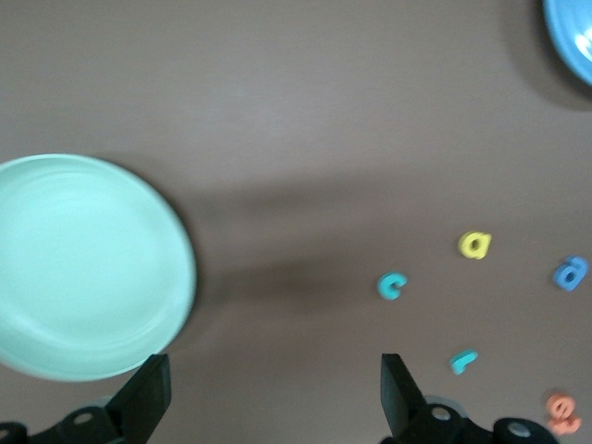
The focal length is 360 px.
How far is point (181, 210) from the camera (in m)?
0.321
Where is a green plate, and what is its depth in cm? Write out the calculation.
Location: (82, 268)
Edges: (98, 160), (98, 379)
Span in the image = 379 - 160 = 219 px
Real span ≈ 19.4 cm
Depth = focal length * real span / span in the image = 360 * 19.4 / 219 = 31.9 cm
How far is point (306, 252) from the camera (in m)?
0.339
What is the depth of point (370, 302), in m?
0.354
